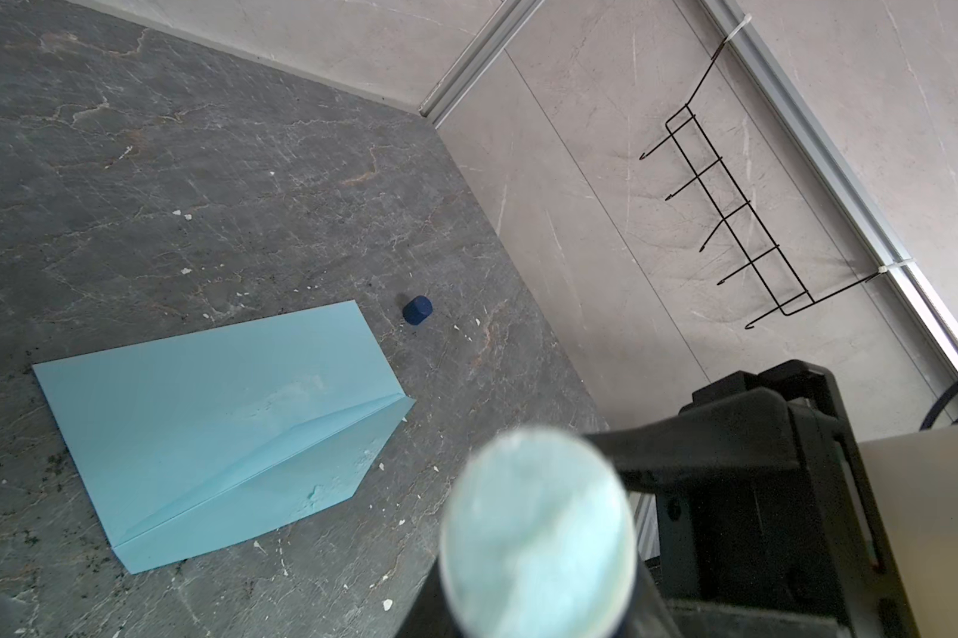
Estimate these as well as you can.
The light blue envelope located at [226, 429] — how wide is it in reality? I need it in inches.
6 in
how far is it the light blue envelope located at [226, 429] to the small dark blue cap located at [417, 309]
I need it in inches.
8 in
